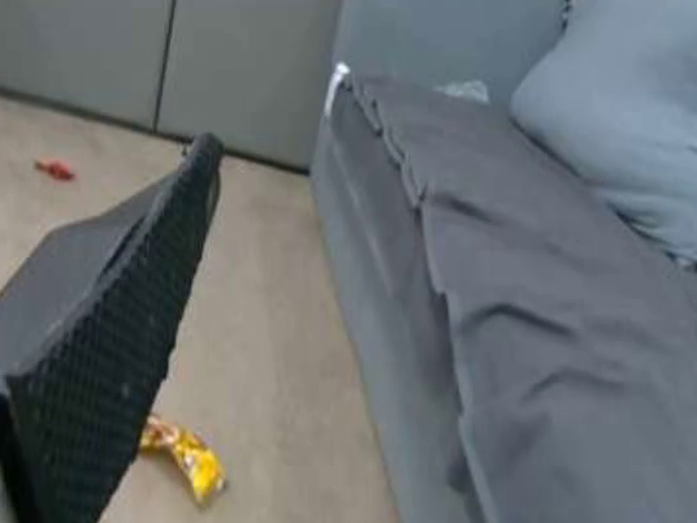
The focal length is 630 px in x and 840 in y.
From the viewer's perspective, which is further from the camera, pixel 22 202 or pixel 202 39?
pixel 202 39

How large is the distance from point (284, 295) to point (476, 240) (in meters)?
0.555

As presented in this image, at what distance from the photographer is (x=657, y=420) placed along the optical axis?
48.3 centimetres

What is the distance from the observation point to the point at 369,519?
80.9cm

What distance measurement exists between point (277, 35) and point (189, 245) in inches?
60.55

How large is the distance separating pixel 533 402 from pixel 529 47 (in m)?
1.186

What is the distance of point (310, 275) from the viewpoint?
1.269 m

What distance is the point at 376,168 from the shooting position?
0.936 m

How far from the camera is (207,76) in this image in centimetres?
160.2

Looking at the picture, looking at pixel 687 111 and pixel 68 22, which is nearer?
pixel 687 111

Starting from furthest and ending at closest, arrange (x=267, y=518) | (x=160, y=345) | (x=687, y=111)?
(x=687, y=111)
(x=267, y=518)
(x=160, y=345)

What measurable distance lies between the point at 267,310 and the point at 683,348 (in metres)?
0.698

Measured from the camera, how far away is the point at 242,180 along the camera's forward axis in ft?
5.094

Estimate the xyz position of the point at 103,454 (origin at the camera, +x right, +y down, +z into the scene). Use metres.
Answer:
(-0.033, 0.020, 0.096)

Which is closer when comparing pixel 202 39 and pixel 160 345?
pixel 160 345

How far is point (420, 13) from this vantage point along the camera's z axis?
1.459 m

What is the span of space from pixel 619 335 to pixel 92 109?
53.53 inches

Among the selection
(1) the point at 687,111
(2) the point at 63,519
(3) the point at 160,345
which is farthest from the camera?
(1) the point at 687,111

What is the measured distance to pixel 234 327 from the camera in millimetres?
1059

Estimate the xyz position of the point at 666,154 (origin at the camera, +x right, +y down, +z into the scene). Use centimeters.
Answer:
(50.7, -12.6, 95.0)

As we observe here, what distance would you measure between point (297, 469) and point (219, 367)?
19.0cm

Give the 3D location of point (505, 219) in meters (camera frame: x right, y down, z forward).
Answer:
(0.189, -0.037, 0.749)

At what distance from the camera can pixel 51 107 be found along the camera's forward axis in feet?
5.166
